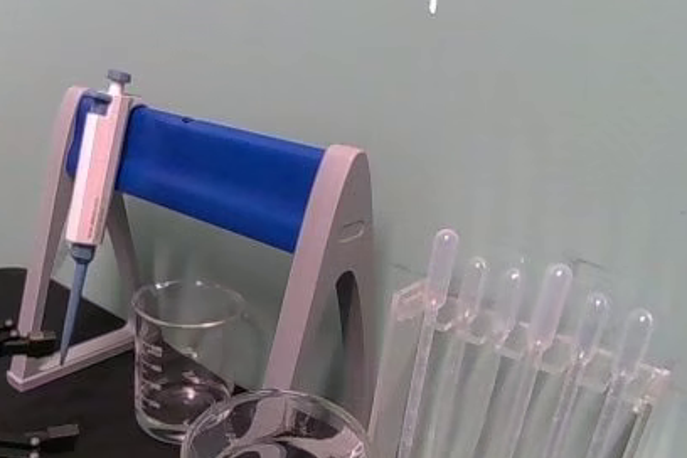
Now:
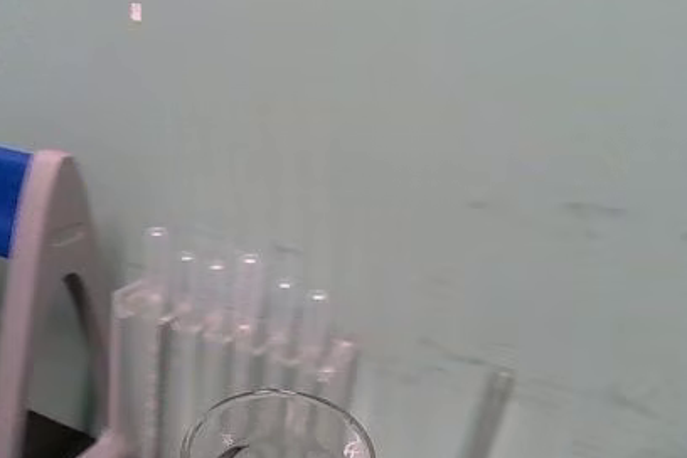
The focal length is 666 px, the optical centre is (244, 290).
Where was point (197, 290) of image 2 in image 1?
[487, 299]
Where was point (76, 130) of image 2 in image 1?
[350, 125]
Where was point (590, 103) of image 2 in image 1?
out of view
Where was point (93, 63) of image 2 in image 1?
[378, 57]
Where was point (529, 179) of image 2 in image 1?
out of view
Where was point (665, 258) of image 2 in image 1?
out of view
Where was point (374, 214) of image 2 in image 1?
out of view
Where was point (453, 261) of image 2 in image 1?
out of view
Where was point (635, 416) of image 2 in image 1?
out of view
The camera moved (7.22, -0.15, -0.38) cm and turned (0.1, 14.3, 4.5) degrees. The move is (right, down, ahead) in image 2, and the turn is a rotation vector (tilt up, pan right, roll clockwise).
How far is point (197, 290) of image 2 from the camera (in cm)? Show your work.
In image 1: (487, 299)
Lens distortion: small
Corrected for the turn = (487, 299) rotated by (-0.1, -14.3, -4.5) degrees = (311, 288)
Shift in x = 311 − 197 = 114 px
Pixels from centre = 311 − 244 = 67 px
Depth = (focal length × move right − pixels from centre × move ahead) ÷ shift = (666 × 7.22 − 67 × (-0.38)) ÷ 114 = (4808.52 − (-25.46)) ÷ 114 = 4833.98 ÷ 114 = 42.4 cm
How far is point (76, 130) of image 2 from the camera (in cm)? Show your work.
In image 1: (350, 125)
Lens distortion: small
Corrected for the turn = (350, 125) rotated by (-0.1, -14.3, -4.5) degrees = (170, 126)
Shift in x = 170 − 76 = 94 px
Pixels from centre = 170 − 244 = -74 px
Depth = (focal length × move right − pixels from centre × move ahead) ÷ shift = (666 × 7.22 − (-74) × (-0.38)) ÷ 94 = (4808.52 − 28.12) ÷ 94 = 4780.4 ÷ 94 = 50.9 cm
